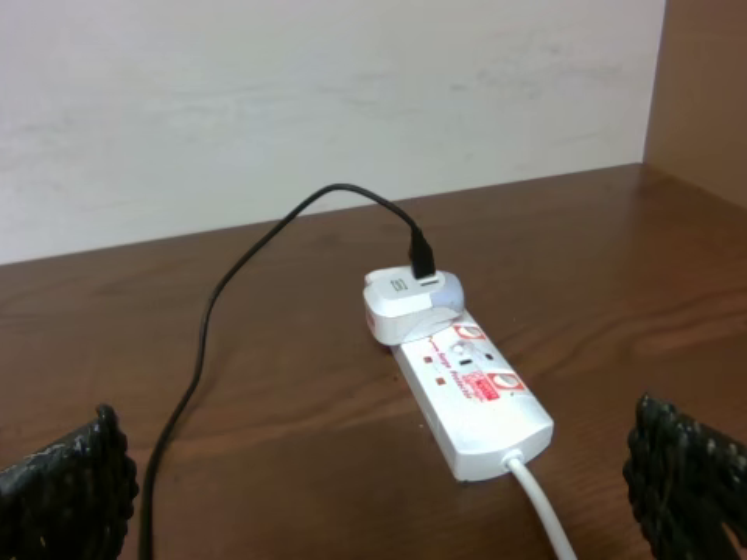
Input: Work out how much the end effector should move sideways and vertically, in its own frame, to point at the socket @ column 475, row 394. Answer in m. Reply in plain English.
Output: The gripper should go 0.06 m to the right and 0.12 m down.
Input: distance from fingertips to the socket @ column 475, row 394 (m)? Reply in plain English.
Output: 0.22 m.
